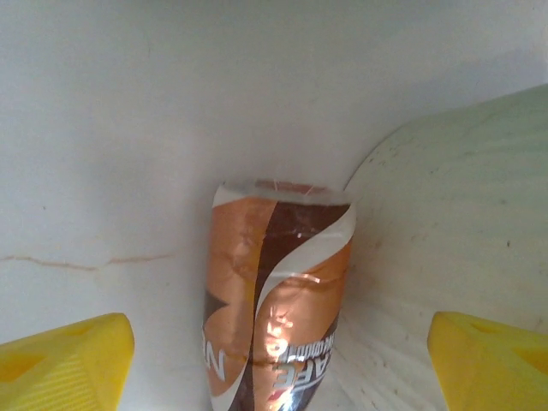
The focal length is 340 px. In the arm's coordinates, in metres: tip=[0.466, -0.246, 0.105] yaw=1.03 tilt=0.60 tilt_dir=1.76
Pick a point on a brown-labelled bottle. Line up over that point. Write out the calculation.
Brown-labelled bottle: pixel (277, 283)
Where the gripper would land: (238, 296)
Offset right in the image ≈ 0.011 m
Offset up in the image ≈ 0.005 m
Image right, in the arm's axes = (cos(yaw), sin(yaw)) = (cos(1.03), sin(1.03)) = (0.515, 0.857)
Image up, in the arm's axes = (-sin(yaw), cos(yaw)) = (-0.857, 0.515)
Move = offset right · image right + offset up · image up = 0.011 · (0.515, 0.857) + 0.005 · (-0.857, 0.515) = (0.001, 0.012) m
Goal = tip + move = (0.466, -0.246) + (0.001, 0.012) = (0.467, -0.234) m
Distance to move = √(0.001² + 0.012²) = 0.012 m
Lined up before the move (within 0.02 m)? 0.012 < 0.02, so yes
